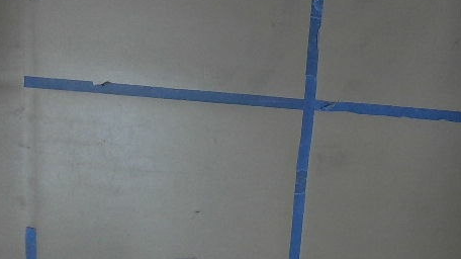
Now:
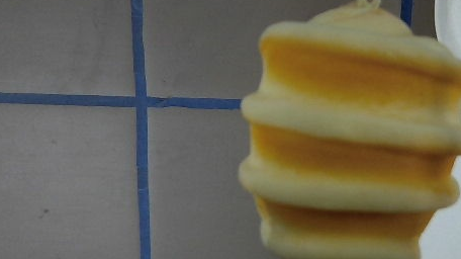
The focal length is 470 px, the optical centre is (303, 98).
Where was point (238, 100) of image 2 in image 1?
[407, 108]
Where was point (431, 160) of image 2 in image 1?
moved
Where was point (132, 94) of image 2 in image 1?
[301, 97]
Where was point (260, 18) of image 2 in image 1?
[440, 26]
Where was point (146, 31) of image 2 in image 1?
[322, 33]
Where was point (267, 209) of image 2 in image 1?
moved
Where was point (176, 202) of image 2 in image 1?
[331, 209]
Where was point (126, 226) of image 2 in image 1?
[278, 230]
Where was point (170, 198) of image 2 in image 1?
[326, 205]
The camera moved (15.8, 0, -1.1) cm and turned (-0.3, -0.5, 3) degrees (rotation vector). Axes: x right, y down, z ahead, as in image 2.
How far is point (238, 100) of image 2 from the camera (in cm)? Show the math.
In image 1: (407, 108)
Lens distortion: small
With the camera's turn undone = (407, 108) rotated by (0.3, 0.5, -3) degrees = (412, 100)
Shift in x = 412 - 238 = 174 px
Pixels from centre = 412 - 303 = 109 px
Depth = (focal length × move right - pixels from centre × move ahead) / shift = (470 × 15.8 - 109 × (-1.1)) / 174 = (7426 - (-119.9)) / 174 = 7545.9 / 174 = 43.4 cm
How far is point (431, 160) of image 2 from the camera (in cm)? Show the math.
In image 1: it moved, so can't triangulate
Estimated depth ≈ 13.0 cm
